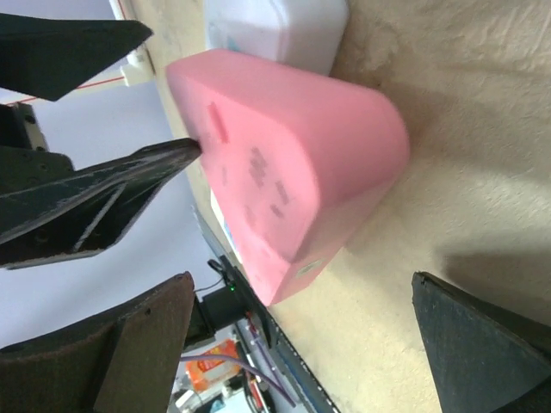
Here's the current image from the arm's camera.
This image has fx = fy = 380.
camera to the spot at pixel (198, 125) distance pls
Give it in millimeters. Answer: About 167 millimeters.
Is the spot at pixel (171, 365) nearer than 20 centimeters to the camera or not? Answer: Yes
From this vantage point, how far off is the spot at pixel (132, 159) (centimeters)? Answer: The depth is 17.2 centimeters.
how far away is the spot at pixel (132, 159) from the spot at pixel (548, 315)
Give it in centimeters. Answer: Just about 16.9 centimeters.
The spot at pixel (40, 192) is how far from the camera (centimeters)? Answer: 15.5 centimeters from the camera.
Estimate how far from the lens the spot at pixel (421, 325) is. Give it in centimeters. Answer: Around 13.0 centimeters.
